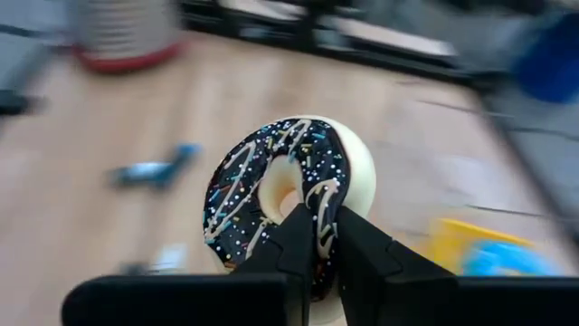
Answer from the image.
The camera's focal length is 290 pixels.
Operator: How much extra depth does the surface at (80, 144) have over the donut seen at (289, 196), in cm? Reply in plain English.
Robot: The surface at (80, 144) sits deeper in the scene than the donut seen at (289, 196), by 19.5 centimetres.
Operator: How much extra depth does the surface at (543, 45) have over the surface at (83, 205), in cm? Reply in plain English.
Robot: The surface at (543, 45) sits deeper in the scene than the surface at (83, 205), by 214.2 centimetres.
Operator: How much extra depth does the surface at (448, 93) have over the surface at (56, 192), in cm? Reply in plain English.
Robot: The surface at (448, 93) sits deeper in the scene than the surface at (56, 192), by 30.2 centimetres.
